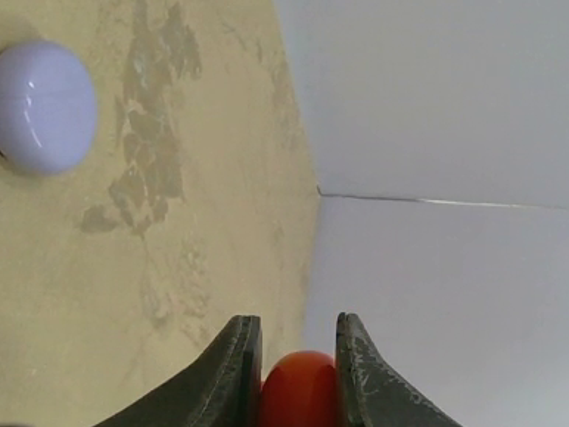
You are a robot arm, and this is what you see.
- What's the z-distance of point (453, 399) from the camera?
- ~77.1 cm
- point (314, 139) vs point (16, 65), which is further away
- Point (314, 139)
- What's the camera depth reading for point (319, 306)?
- ~86.8 cm
